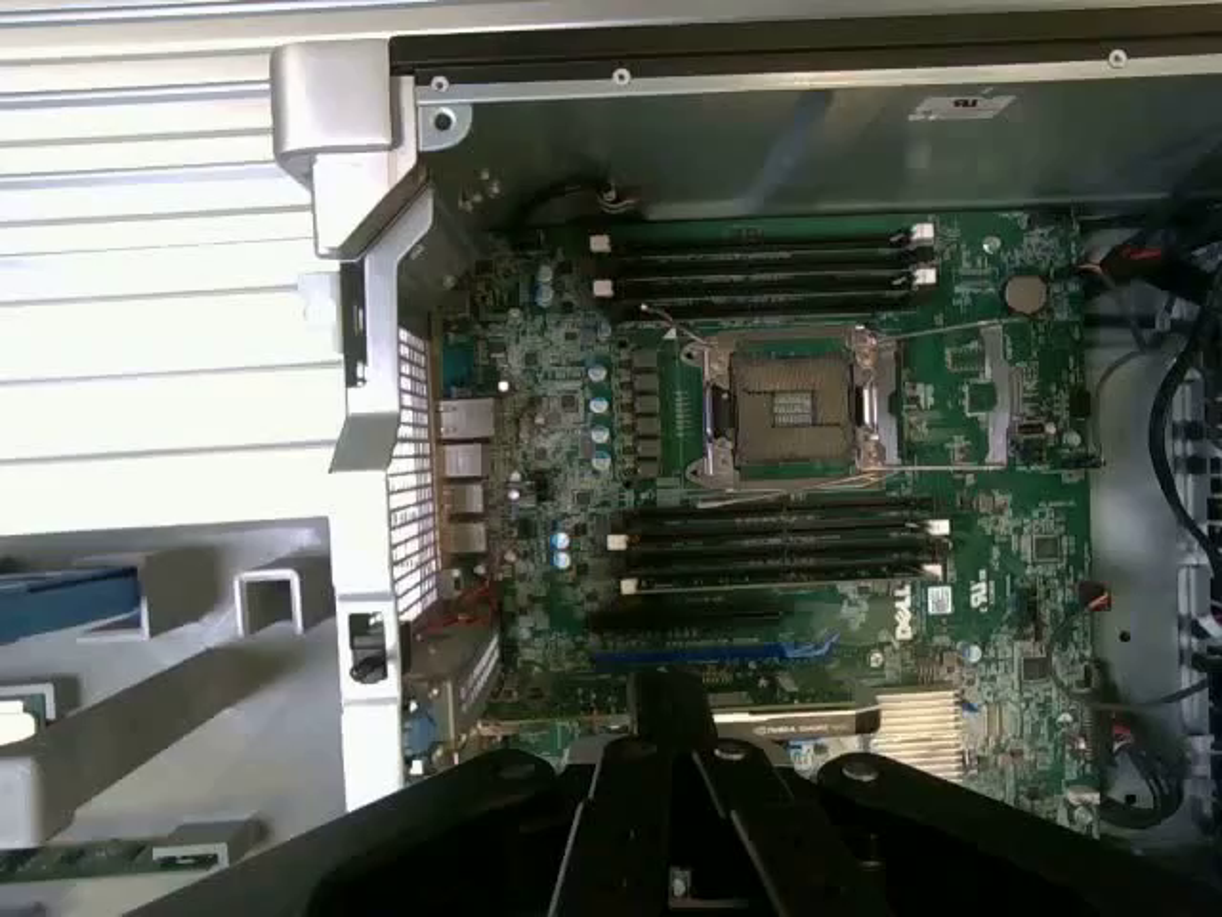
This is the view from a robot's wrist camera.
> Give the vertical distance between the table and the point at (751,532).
1.7 cm
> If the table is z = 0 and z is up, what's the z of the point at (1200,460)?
1.8 cm
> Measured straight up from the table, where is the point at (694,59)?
16.4 cm
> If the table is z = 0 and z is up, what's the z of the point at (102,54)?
0.0 cm
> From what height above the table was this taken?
37.1 cm
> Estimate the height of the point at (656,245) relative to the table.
1.8 cm
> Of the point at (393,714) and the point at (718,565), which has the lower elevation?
the point at (718,565)
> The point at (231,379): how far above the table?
0.0 cm
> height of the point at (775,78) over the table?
16.3 cm
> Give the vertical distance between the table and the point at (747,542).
1.8 cm
